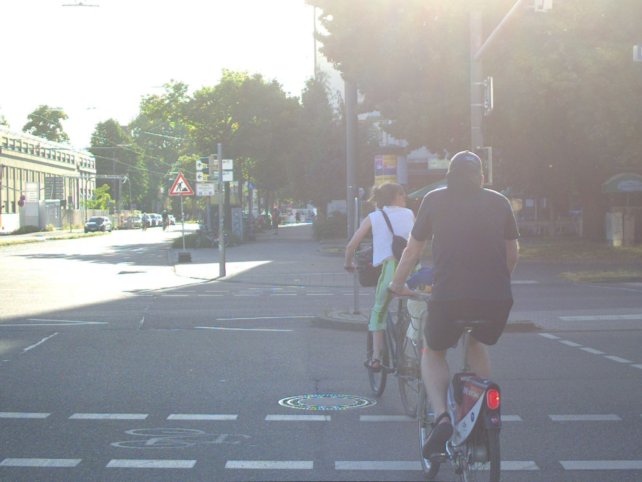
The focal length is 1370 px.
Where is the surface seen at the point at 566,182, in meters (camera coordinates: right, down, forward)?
(7.23, -1.70, 40.41)

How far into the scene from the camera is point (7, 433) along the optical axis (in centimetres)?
954

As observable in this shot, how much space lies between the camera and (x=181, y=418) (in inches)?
397

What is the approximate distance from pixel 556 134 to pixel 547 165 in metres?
1.10

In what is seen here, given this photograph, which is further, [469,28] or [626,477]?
[469,28]

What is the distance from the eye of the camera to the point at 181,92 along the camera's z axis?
228 ft

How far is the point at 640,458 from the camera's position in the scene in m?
8.56

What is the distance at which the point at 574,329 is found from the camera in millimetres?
16243

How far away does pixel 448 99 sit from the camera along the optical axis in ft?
124

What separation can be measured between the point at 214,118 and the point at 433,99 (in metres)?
32.0

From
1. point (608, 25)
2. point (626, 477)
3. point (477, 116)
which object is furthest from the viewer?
point (477, 116)

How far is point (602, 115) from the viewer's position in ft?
117

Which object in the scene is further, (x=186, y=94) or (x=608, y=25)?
(x=186, y=94)

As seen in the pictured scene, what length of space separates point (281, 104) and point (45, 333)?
54090mm

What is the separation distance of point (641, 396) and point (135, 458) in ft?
15.0

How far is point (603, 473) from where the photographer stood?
8112 mm

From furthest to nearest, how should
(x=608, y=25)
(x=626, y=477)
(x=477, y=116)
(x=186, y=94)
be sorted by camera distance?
(x=186, y=94), (x=477, y=116), (x=608, y=25), (x=626, y=477)

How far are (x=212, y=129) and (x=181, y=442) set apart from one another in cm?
6395

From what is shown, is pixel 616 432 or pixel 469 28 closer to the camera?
pixel 616 432

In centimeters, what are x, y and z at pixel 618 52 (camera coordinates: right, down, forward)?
(751, -472, 3455)

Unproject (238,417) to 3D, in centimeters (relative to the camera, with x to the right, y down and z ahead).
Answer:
(-61, 129, 1015)

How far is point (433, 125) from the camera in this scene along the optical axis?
123 feet

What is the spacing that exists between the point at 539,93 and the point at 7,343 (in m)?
23.4
